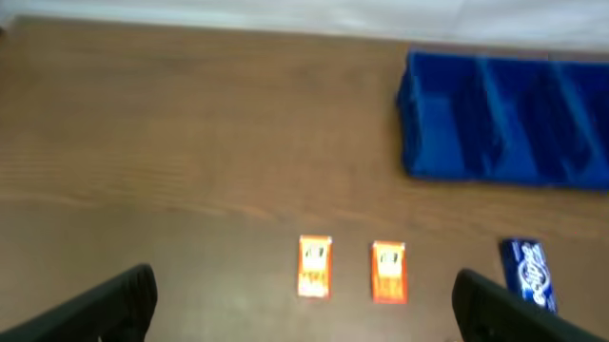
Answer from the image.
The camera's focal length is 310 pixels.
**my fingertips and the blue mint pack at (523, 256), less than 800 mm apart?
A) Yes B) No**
A

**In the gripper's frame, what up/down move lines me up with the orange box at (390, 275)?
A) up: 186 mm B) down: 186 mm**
B

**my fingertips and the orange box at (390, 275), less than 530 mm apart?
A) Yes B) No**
A

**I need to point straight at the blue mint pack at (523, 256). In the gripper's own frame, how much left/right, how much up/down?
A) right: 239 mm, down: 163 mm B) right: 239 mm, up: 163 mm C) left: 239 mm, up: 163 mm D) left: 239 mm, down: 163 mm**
A

